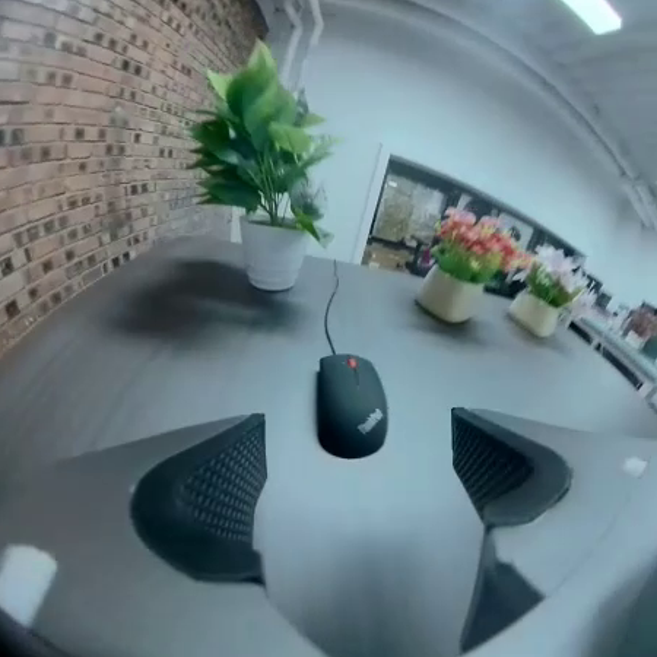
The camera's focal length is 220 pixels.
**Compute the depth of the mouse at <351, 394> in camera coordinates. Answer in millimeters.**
The depth is 185 millimeters.

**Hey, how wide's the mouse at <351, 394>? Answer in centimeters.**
That'd be about 6.0 centimeters.

